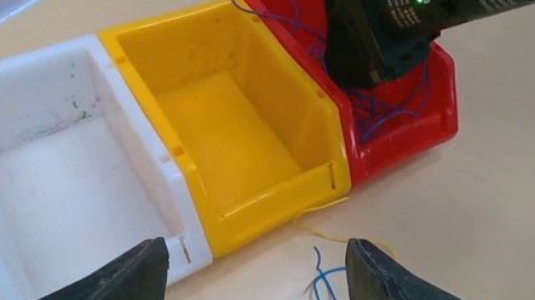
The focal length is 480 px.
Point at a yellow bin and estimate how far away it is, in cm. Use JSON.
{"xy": [248, 127], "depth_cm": 41.5}
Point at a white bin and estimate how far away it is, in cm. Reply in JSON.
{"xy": [62, 177], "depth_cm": 36.6}
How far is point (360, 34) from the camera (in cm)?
32.5
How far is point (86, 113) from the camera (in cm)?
39.3
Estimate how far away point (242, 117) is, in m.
0.419
